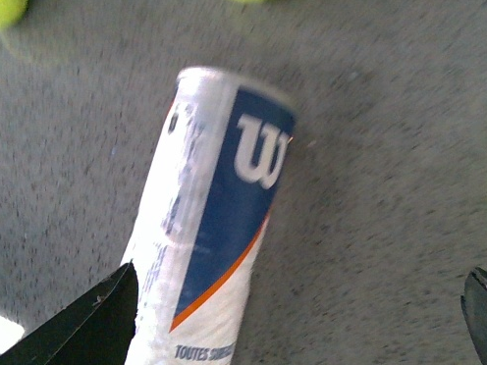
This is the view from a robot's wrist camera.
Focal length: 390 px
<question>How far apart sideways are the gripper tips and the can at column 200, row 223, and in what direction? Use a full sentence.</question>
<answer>Compared with the fingertips, the can at column 200, row 223 sits off to the side by 3.8 cm to the left.</answer>
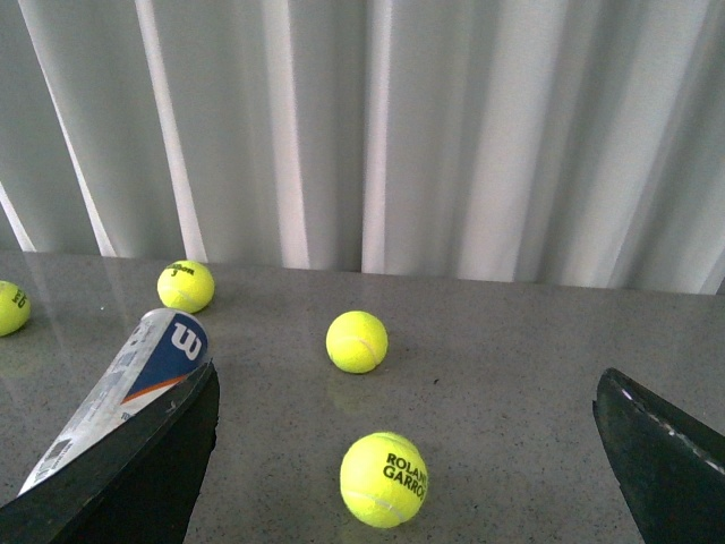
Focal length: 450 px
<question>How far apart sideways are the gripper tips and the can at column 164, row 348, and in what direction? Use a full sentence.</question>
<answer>Compared with the fingertips, the can at column 164, row 348 sits off to the side by 19.6 cm to the left.</answer>
